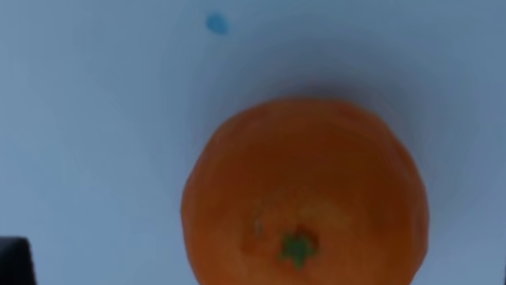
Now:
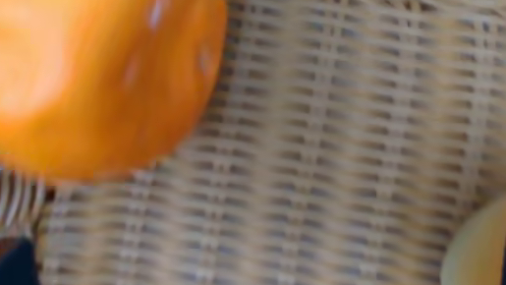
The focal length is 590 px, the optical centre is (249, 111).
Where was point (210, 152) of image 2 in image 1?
out of view
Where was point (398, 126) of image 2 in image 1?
out of view
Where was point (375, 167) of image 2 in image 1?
out of view
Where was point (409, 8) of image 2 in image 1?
out of view
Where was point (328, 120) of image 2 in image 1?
out of view
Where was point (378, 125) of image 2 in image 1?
out of view
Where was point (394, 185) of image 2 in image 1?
out of view
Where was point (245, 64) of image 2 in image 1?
out of view
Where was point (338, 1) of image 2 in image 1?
out of view
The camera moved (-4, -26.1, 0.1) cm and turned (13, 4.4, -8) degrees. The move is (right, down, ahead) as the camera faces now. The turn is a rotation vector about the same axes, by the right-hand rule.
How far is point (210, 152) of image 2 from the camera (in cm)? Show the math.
In image 1: out of view, so can't triangulate
Depth ~ 19.6 cm
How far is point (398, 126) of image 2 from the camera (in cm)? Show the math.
In image 1: out of view, so can't triangulate
Depth ~ 19.4 cm
